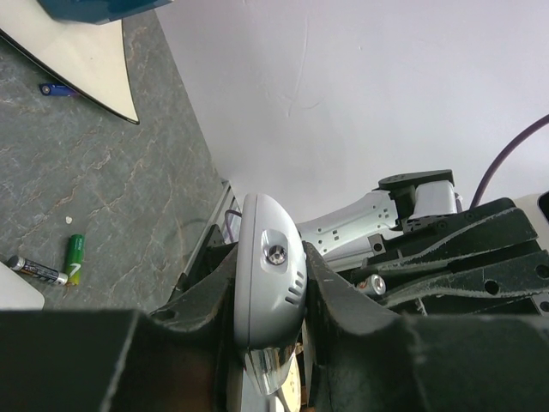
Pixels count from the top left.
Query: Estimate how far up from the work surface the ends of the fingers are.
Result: approx. 18.7 cm
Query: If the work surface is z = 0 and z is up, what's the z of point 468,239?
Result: approx. 28.8 cm
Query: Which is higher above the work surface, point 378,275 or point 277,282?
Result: point 378,275
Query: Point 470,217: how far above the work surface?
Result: approx. 29.7 cm
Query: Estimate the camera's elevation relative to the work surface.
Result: approx. 21.4 cm
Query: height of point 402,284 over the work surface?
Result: approx. 24.0 cm
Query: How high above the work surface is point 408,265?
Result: approx. 24.7 cm
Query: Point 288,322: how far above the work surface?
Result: approx. 19.7 cm
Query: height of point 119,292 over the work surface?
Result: approx. 0.0 cm
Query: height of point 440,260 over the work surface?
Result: approx. 26.6 cm
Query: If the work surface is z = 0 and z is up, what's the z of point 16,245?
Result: approx. 0.0 cm
